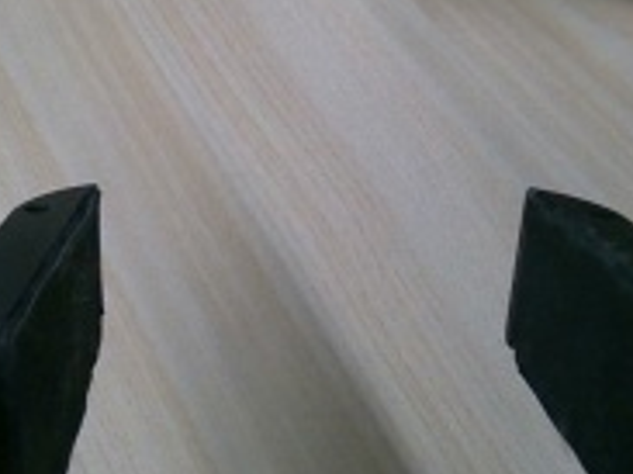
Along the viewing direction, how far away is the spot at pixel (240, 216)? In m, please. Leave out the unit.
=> 0.164
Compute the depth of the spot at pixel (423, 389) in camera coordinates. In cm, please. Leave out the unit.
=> 15.4
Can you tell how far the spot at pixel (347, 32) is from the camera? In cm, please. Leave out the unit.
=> 17.9
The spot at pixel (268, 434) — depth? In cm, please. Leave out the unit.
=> 15.1
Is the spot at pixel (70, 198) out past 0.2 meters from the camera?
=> no
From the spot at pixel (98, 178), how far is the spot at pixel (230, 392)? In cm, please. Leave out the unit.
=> 5.6
